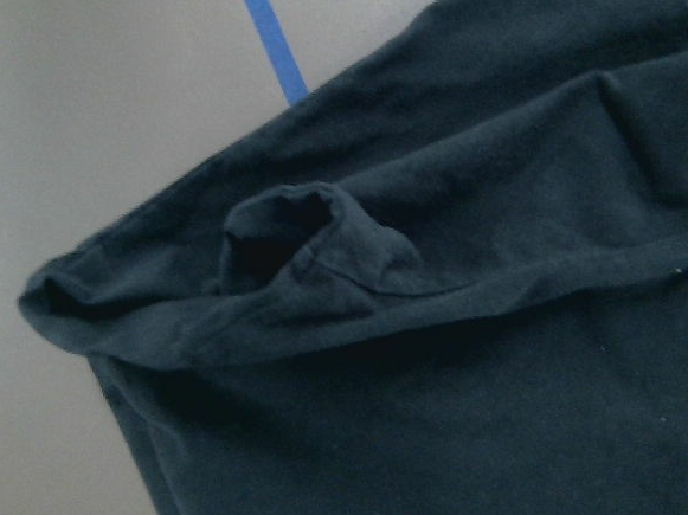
Estimate the camera's range to the spot at pixel (555, 58). No need to be exact. -> Roughly 8 in.
Estimate the camera's range to the spot at pixel (19, 163). No need to be exact. -> Roughly 10 in.
Estimate the camera's range to the spot at pixel (487, 330). No need to be exact. -> Roughly 8 in.
Estimate the camera's range to the spot at pixel (465, 26). No need to be exact. -> Roughly 9 in.
Estimate the camera's range to the spot at pixel (534, 482). No need to be exact. -> Roughly 8 in.
Estimate the camera's range to the spot at pixel (463, 85). No need to be exact. -> Roughly 9 in.
